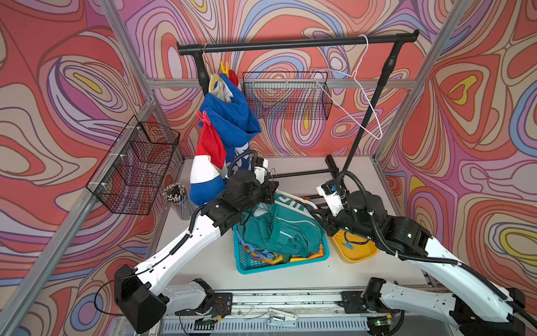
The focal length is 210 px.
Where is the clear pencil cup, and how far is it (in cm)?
(174, 195), 83.9 cm
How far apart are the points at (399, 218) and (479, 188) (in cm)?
41.0
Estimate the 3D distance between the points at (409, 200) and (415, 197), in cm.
4.9
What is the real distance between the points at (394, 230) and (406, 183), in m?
0.682
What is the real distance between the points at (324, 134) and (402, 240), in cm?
81.6
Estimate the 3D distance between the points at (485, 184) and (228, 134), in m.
0.806
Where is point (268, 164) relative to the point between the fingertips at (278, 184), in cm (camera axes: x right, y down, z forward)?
-3.7, -6.7, -7.1
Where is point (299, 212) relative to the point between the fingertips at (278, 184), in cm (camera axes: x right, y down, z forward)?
6.8, 9.3, -2.7
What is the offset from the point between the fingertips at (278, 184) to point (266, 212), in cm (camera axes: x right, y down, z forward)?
-4.5, 11.4, 8.8
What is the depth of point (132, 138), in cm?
77.5
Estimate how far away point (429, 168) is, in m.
0.846
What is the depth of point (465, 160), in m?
0.703
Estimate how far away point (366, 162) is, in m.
1.233
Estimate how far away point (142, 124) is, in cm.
82.8
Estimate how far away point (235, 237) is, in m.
0.809
